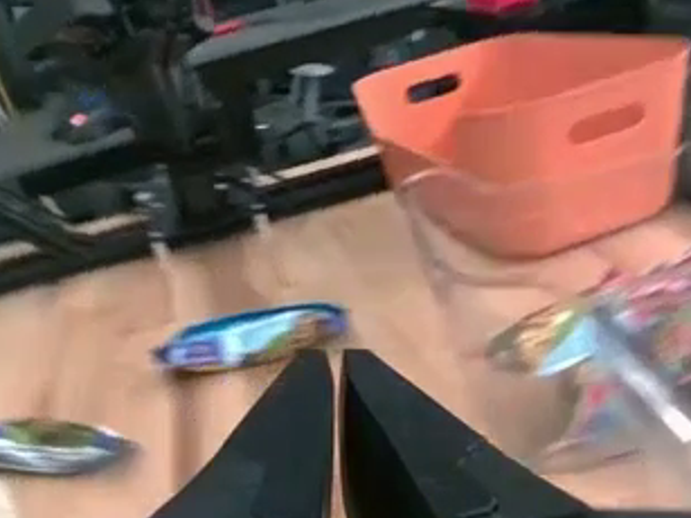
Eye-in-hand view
What distance separates the point at 300,208 from the point at 52,379? Report lengths in millimeters. Digits only.
342

The point at 158,395 from the point at 530,138, distance? Report lengths in millimeters. Digits only.
304

depth of the point at 158,395
Report lengths in millimeters. Digits only.
481

If you stretched a string from the point at 527,3 straight to the point at 255,329, how long would it be? Report lengths in millimeters. Digits only.
2299

What's the distance from my viewpoint to the point at 255,329? Report lengths in millimeters. Digits only.
488

What is the depth value of the point at 300,208? Report lengths in millimeters. Digits only.
792

Report the depth value at the point at 527,3. Report lengths in millimeters. Digits only.
2501

If I'm looking through this camera, how far away is the point at 52,379? Report lengths in millimeters. Digits only.
536

